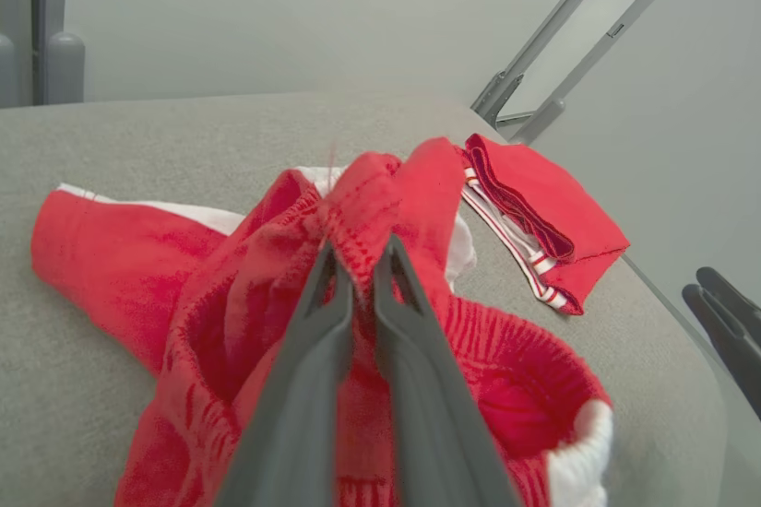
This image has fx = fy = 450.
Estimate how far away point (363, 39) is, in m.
0.811
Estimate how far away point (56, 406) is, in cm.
18.0
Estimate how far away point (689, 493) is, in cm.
32.0
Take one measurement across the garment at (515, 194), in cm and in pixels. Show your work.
Actual size ≈ 18.4 cm
Edges: (466, 141), (596, 282)
Apparent size = sqrt((596 - 466)^2 + (282 - 141)^2) = 192 px
